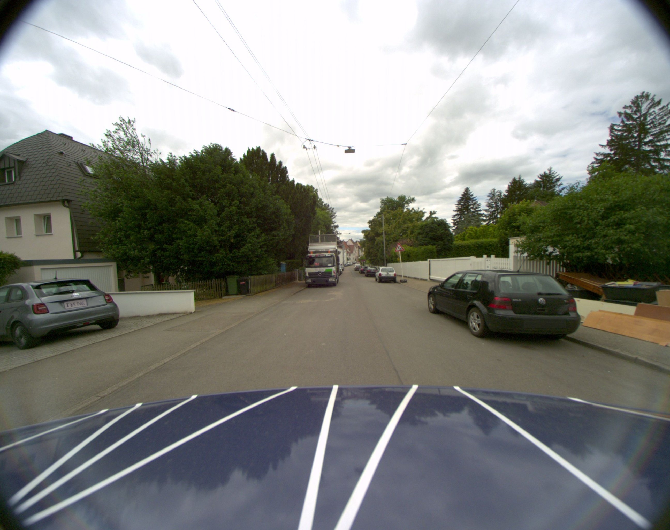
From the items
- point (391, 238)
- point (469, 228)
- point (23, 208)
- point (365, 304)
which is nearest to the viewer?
point (365, 304)

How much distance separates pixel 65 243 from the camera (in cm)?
1297

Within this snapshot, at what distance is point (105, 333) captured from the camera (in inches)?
252

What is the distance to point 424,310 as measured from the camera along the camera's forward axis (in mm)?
8261

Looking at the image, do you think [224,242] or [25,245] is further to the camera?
[25,245]

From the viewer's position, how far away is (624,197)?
5973 mm

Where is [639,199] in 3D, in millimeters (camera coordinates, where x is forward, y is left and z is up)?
(5788, -7451, 1679)

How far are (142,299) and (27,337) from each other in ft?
10.4

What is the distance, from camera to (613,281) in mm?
7161

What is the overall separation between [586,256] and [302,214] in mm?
15933

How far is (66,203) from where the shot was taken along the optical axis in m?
12.4

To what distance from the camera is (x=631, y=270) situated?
697 centimetres

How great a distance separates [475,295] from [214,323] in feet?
23.6

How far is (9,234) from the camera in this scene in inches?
551

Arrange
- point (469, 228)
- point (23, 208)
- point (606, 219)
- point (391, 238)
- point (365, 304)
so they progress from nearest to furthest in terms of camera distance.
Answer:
point (606, 219)
point (365, 304)
point (23, 208)
point (391, 238)
point (469, 228)

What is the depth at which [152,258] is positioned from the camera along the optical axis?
12.2 meters

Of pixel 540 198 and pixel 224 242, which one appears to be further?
pixel 540 198

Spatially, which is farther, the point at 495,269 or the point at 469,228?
the point at 469,228

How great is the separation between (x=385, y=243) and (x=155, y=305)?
33.1m

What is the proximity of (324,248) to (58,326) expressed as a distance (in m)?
15.8

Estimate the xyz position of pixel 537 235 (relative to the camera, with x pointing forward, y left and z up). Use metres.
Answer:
(8.30, -7.11, 1.12)

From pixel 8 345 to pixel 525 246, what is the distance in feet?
49.1

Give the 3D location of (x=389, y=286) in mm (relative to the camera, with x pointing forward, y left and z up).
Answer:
(17813, -4065, -1390)
